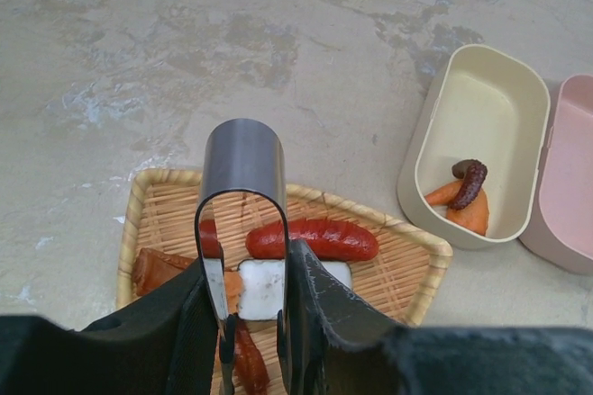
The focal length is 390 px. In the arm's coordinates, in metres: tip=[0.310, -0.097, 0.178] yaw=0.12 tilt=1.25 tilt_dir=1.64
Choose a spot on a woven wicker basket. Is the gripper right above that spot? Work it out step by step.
Woven wicker basket: pixel (395, 282)
Going straight down, the gripper lands at: (241, 291)
Offset right in the picture: about 0.109 m
Offset up in the picture: about 0.007 m
Picture right, in the arm's axes = (cos(yaw), sin(yaw)) = (cos(0.12), sin(0.12)) = (0.993, 0.120)
Picture up, in the arm's axes = (-sin(yaw), cos(yaw)) = (-0.120, 0.993)
Move = offset right * picture right + offset up * picture up = 0.109 * (0.993, 0.120) + 0.007 * (-0.120, 0.993) = (0.107, 0.020) m
New position = tip + move = (0.310, -0.097) + (0.107, 0.020) = (0.417, -0.077) m
Distance to move = sqrt(0.107^2 + 0.020^2) = 0.109 m
Lined up (within 0.02 m)? 0.109 >= 0.02, so no
